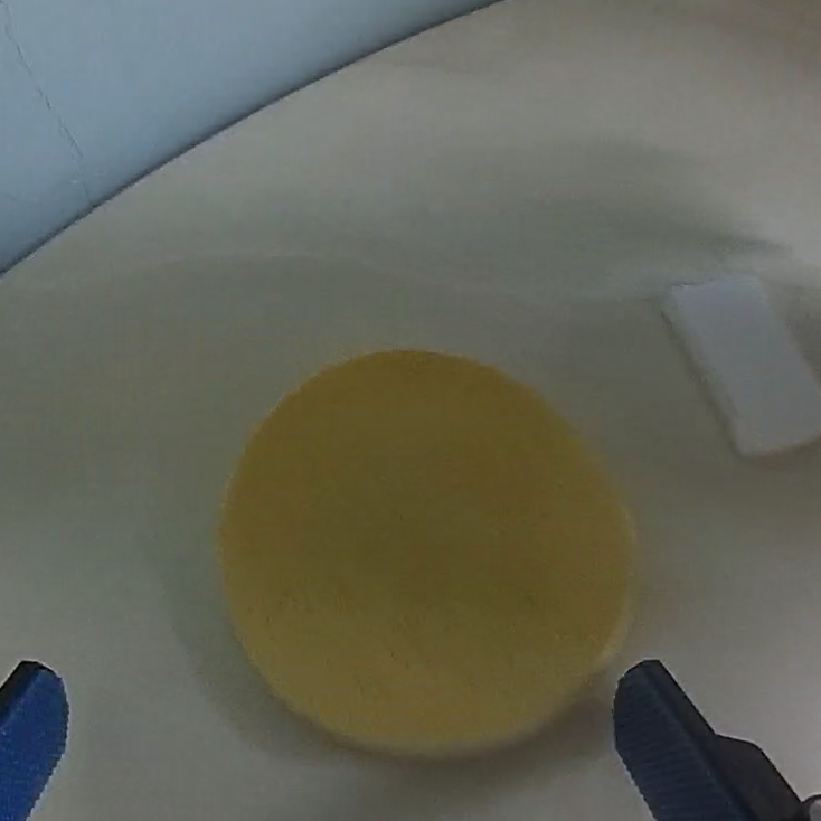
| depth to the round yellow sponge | 0.116 metres |
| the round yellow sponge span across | 0.074 metres |
